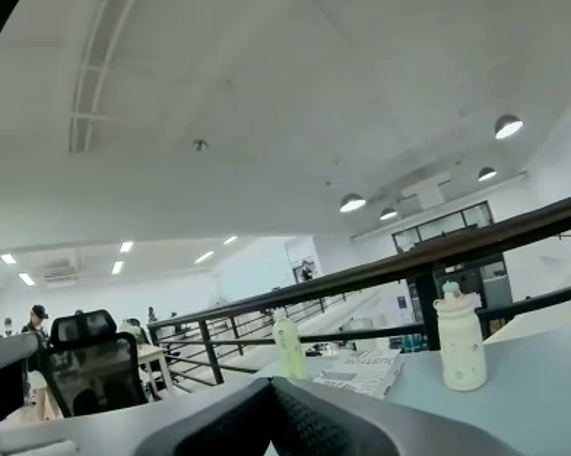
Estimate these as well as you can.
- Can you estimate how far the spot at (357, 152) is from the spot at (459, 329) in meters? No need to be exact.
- 4.9 meters
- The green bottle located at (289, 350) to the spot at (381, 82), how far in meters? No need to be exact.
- 3.9 meters
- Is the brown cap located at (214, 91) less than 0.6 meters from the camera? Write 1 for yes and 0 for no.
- No brown cap in this image
